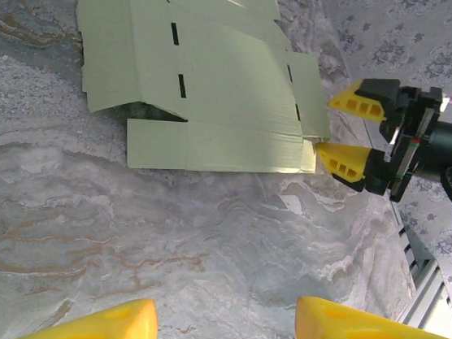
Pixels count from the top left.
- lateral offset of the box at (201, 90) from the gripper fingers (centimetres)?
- 1.9 centimeters to the left
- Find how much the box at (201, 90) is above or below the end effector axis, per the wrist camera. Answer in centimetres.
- 3.7 centimeters up
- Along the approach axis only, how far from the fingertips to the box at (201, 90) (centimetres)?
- Around 19.9 centimeters
